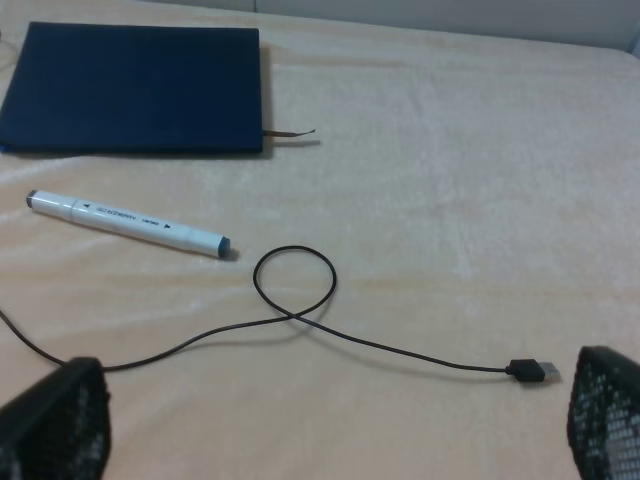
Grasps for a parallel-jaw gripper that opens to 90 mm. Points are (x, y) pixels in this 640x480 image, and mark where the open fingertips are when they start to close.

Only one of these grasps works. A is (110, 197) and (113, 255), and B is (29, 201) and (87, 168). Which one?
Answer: A

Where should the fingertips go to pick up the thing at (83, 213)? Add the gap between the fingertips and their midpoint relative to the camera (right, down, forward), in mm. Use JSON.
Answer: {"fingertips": [[115, 247], [138, 210]], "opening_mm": 37, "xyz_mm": [-142, -9, 445]}

